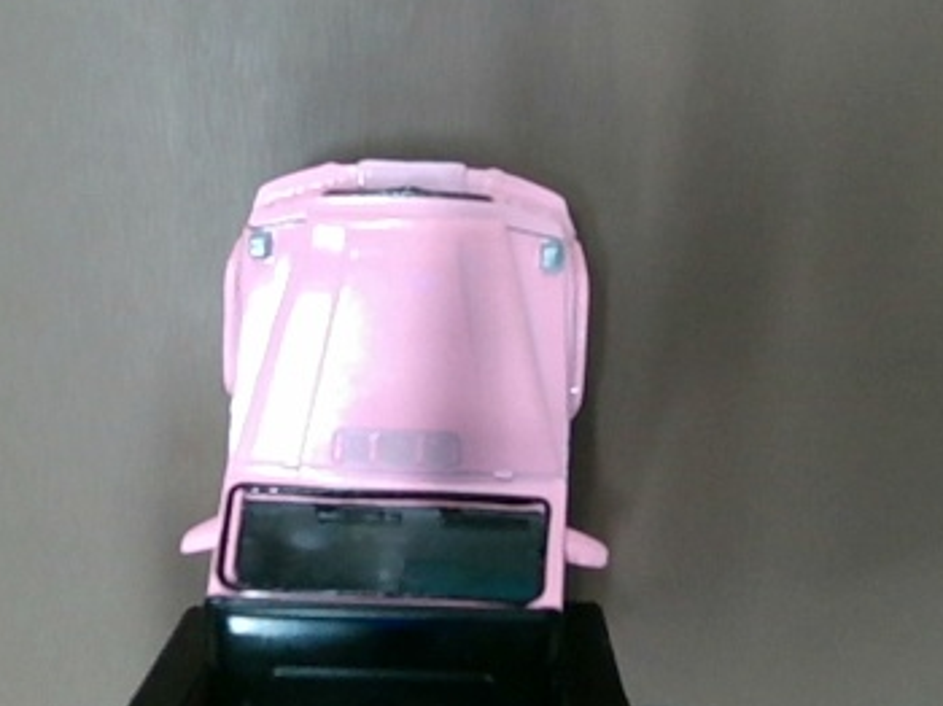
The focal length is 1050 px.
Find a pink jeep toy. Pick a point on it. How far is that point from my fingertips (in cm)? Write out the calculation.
Where the fingertips would meet: at (390, 657), depth ~ 16.4 cm
Pink jeep toy: at (402, 292), depth ~ 13.6 cm
Ahead = object depth - fingertip depth = 13.6 - 16.4 = -2.8 cm
Right of the fingertips ~ 0.3 cm
Down from the fingertips ~ -5.8 cm
Straight-line distance = sqrt(ahead**2 + right**2 + down**2) = sqrt((-2.8)**2 + 0.3**2 + (-5.8)**2) = 6.4 cm
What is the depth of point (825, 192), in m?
0.16
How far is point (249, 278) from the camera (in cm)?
14.2
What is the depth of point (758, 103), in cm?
16.1
